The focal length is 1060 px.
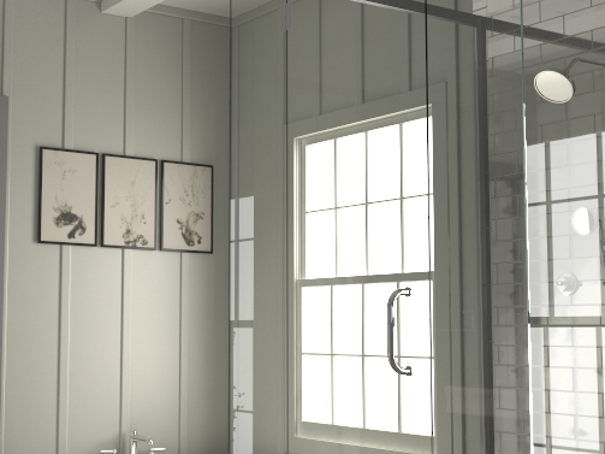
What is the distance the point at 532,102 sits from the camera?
2642mm

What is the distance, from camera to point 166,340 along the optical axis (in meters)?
5.29

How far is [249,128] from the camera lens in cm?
348

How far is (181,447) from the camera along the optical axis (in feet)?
17.3

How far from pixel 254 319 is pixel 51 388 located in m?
1.85

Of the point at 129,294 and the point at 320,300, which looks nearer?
the point at 320,300

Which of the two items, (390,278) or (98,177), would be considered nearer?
(390,278)

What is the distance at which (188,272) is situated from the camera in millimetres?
5394

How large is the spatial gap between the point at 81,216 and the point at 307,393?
2.21 meters

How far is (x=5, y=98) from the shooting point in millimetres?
4818

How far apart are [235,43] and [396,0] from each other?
29.9 inches

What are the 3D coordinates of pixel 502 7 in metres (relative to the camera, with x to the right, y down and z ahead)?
(0.48, -0.53, 2.70)

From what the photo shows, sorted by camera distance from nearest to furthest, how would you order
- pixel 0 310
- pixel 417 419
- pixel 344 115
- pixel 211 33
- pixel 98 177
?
pixel 417 419 < pixel 344 115 < pixel 0 310 < pixel 98 177 < pixel 211 33

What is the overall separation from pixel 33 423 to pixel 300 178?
2.23 metres

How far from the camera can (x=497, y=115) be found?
2.69 metres

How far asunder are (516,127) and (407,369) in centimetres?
68

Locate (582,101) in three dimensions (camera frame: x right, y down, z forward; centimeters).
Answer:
(67, -31, 276)

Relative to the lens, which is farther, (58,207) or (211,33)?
(211,33)

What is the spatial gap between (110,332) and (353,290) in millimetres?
2330

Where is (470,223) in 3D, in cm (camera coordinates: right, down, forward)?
(41, -1, 273)

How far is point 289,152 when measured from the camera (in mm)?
3310

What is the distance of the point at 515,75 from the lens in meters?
2.65

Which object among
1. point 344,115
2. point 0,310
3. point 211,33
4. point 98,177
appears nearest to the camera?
point 344,115
